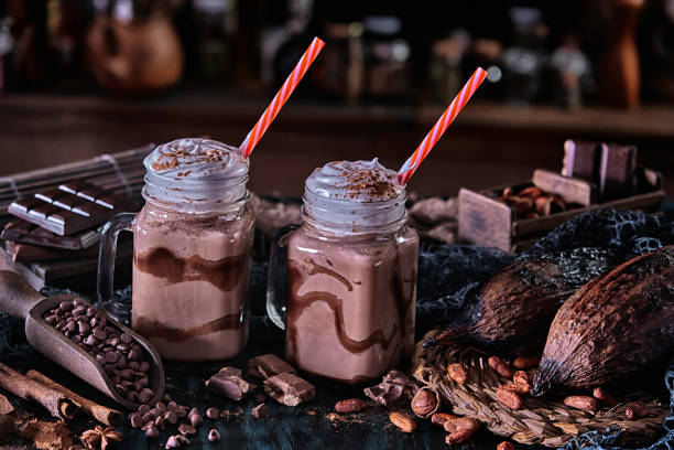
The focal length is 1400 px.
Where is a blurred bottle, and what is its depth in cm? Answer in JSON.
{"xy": [524, 55], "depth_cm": 187.3}
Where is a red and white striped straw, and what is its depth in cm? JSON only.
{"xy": [281, 97], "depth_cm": 95.9}
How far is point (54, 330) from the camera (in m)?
0.93
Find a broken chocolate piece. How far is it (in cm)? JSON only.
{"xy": [71, 207], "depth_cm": 105.4}
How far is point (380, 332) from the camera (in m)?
0.93
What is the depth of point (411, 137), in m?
1.86
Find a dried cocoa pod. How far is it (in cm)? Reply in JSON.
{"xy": [512, 307], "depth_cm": 94.2}
